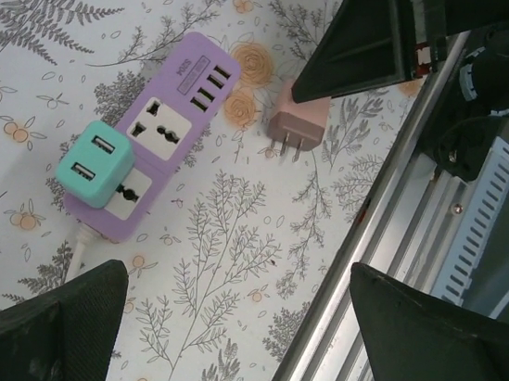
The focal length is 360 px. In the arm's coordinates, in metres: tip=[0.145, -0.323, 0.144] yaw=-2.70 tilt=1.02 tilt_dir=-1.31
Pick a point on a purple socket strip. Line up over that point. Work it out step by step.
Purple socket strip: pixel (184, 89)
Going straight down, the gripper lands at: (190, 268)
Error right in the image ~ -0.013 m
Error up in the image ~ 0.125 m
Image right, in the arm's axes = (cos(yaw), sin(yaw)) = (cos(-2.70), sin(-2.70)) = (-0.904, -0.427)
Image up, in the arm's axes = (-sin(yaw), cos(yaw)) = (0.427, -0.904)
Move = error right * image right + error up * image up = -0.013 * (-0.904, -0.427) + 0.125 * (0.427, -0.904) = (0.065, -0.107) m
Target = tip + move = (0.145, -0.323) + (0.065, -0.107) = (0.210, -0.430) m
Length of the move = sqrt(0.065**2 + (-0.107)**2) = 0.125 m
Lined up before moving (within 0.02 m)? 0.125 >= 0.02, so no
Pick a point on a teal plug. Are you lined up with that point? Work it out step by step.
Teal plug: pixel (94, 166)
Going straight down, the gripper lands at: (190, 268)
Error right in the image ~ -0.064 m
Error up in the image ~ 0.054 m
Image right, in the arm's axes = (cos(yaw), sin(yaw)) = (cos(-2.70), sin(-2.70)) = (-0.904, -0.427)
Image up, in the arm's axes = (-sin(yaw), cos(yaw)) = (0.427, -0.904)
Move = error right * image right + error up * image up = -0.064 * (-0.904, -0.427) + 0.054 * (0.427, -0.904) = (0.081, -0.021) m
Target = tip + move = (0.145, -0.323) + (0.081, -0.021) = (0.226, -0.344) m
Length of the move = sqrt(0.081**2 + (-0.021)**2) = 0.084 m
Lined up (within 0.02 m)? 0.084 >= 0.02, so no
